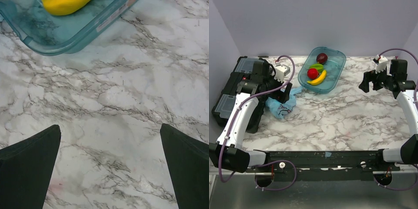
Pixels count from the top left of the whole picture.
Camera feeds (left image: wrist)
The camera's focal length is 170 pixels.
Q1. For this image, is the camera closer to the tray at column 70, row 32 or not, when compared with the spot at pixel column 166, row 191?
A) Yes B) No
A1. B

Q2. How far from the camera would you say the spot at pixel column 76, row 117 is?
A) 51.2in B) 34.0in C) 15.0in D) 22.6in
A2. C

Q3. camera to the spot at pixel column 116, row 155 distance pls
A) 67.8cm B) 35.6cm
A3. B

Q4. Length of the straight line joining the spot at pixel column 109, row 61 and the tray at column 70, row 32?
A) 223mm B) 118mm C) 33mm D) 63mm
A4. B

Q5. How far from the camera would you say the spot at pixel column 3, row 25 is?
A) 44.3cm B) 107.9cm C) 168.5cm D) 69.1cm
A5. A

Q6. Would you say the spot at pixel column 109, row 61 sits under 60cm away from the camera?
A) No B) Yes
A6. B

